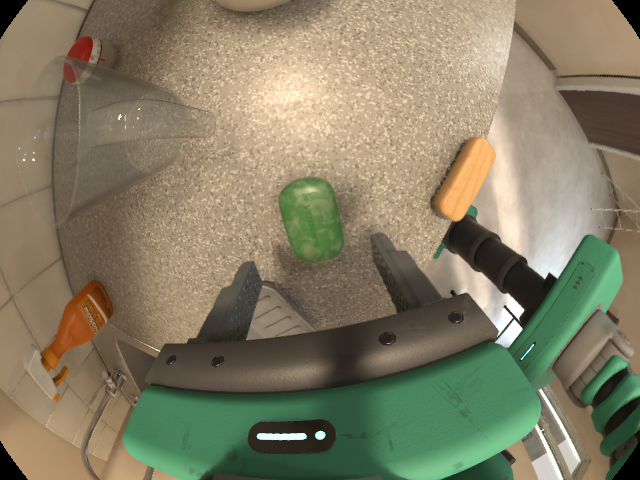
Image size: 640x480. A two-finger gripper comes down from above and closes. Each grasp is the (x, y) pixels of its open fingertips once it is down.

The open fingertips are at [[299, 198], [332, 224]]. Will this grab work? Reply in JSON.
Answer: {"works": false, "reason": "too_narrow"}

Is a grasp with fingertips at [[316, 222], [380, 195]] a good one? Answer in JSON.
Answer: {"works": false, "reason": "finger_hits_object"}

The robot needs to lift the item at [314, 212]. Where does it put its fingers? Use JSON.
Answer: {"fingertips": [[275, 226], [348, 208]]}

